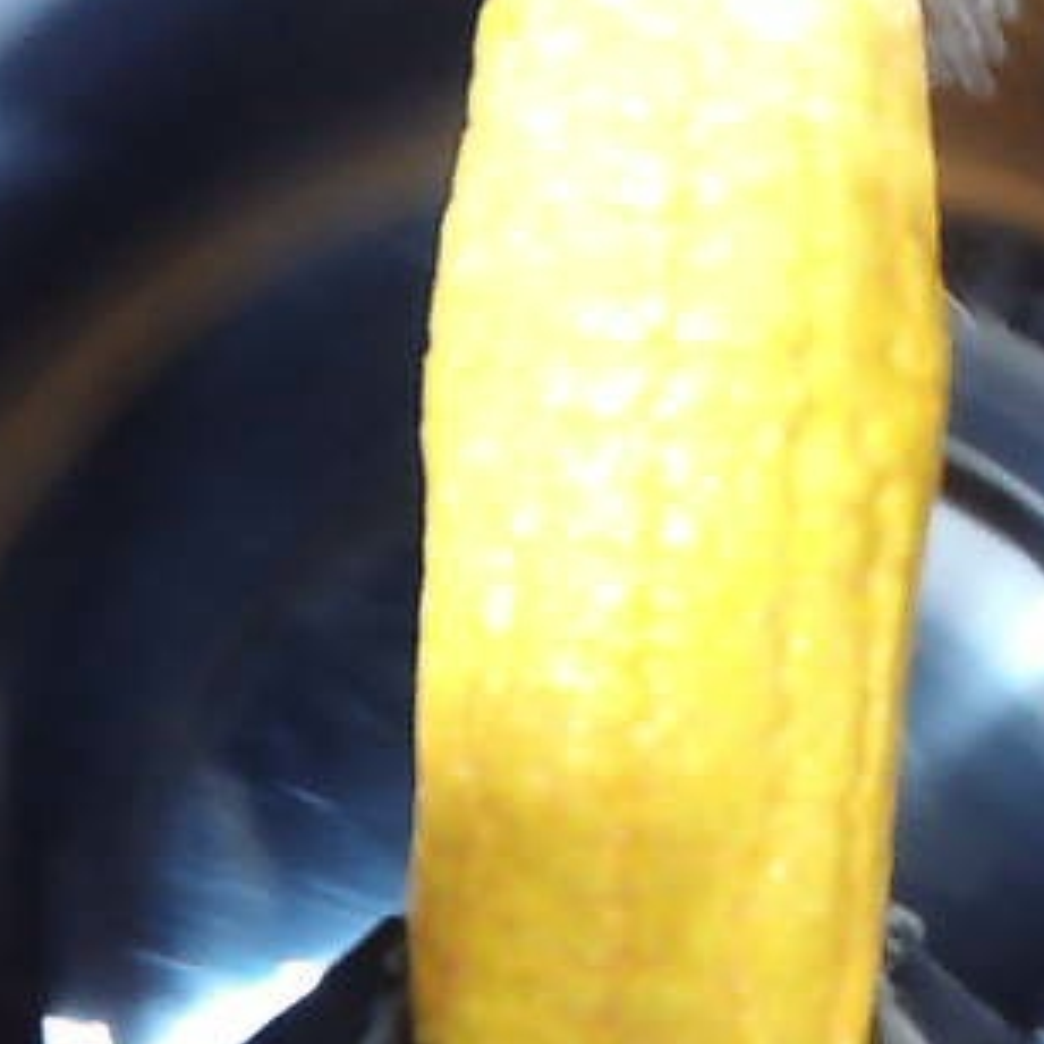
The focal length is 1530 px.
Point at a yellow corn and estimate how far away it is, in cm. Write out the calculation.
Pixel: (685, 362)
Edges: (420, 655), (903, 671)
Apparent span = sqrt((903 - 420)^2 + (671 - 655)^2) = 483 px
True span: about 3.1 cm
Depth = focal length * true span / apparent span = 1530 * 3.1 / 483 = 9.8 cm
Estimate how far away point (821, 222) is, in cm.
9.4
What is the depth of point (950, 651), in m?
0.187
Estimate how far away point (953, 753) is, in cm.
18.6
